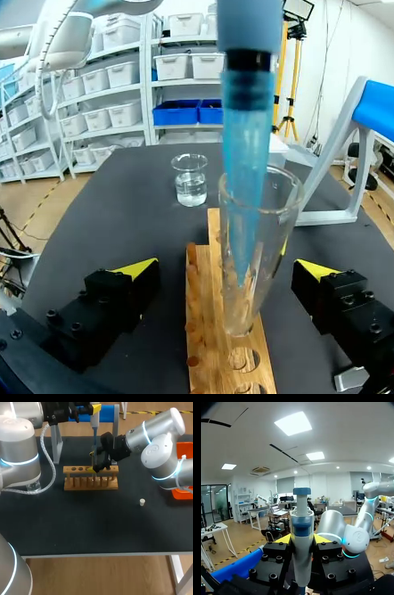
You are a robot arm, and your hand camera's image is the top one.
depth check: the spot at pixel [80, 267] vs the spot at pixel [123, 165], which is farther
The spot at pixel [123, 165]
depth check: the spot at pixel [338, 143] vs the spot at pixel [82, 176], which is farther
The spot at pixel [82, 176]
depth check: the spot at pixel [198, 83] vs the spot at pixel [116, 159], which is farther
The spot at pixel [198, 83]
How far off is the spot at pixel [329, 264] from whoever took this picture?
22.3 cm
